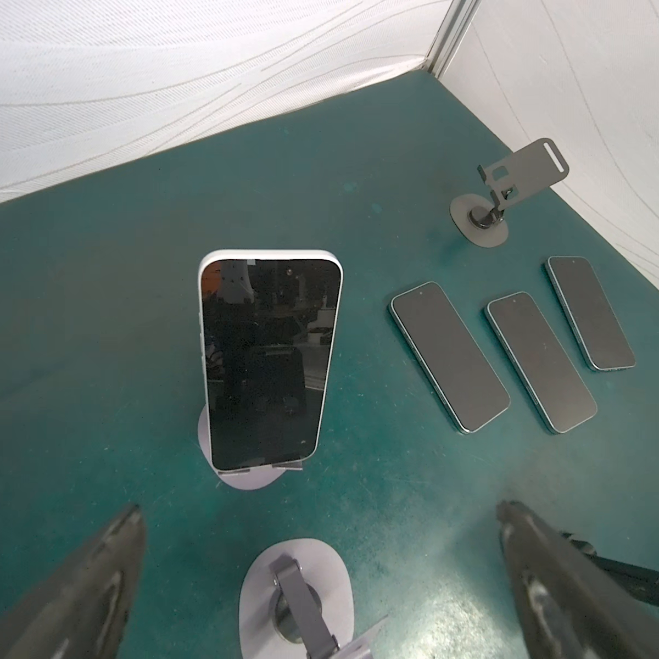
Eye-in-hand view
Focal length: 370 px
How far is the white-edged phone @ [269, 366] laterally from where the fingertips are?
Left by 3.0 centimeters.
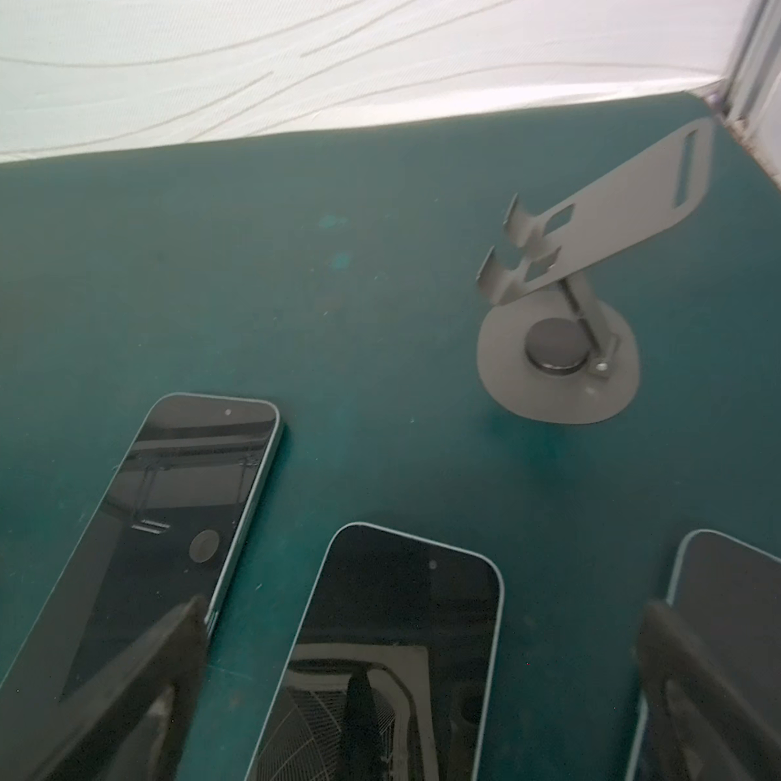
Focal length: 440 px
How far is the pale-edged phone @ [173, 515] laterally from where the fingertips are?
Left by 11.2 centimeters.
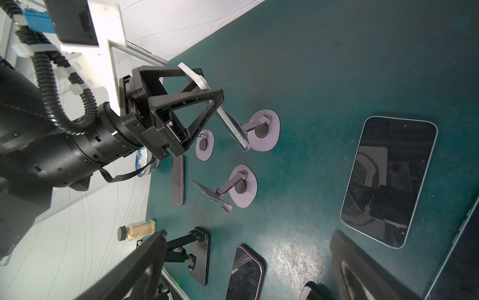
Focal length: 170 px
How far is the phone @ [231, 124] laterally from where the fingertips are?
Left by 2.3 centimeters.
